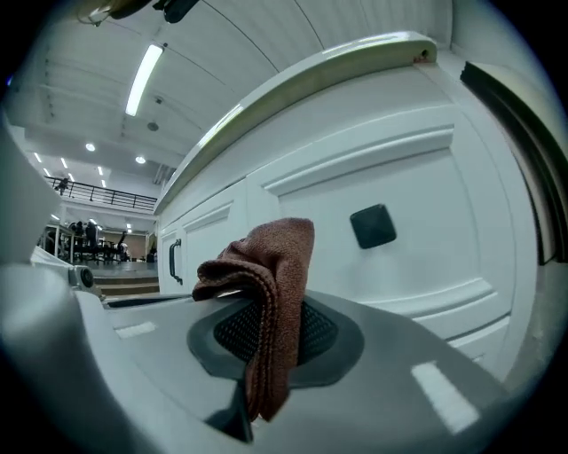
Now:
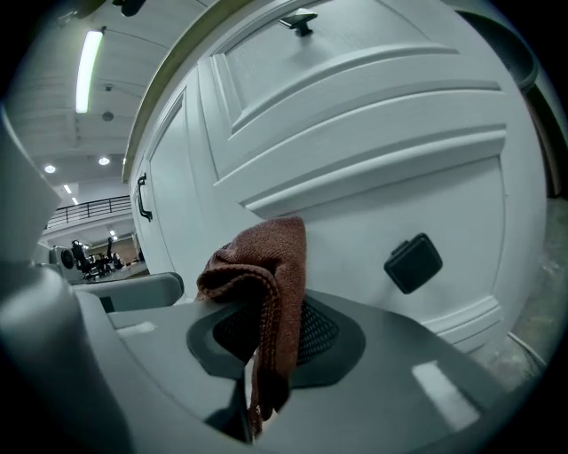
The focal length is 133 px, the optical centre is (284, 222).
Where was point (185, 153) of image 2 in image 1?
hidden
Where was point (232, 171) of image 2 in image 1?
hidden
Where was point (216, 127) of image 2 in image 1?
hidden
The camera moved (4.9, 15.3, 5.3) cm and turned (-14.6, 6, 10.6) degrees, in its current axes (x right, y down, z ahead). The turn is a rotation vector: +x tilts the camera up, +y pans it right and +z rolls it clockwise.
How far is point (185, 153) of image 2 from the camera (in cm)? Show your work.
Same point in image 1: hidden, so can't triangulate
Depth ≈ 15.3 cm
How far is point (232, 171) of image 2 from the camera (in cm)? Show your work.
Same point in image 1: hidden, so can't triangulate
Depth ≈ 11.2 cm
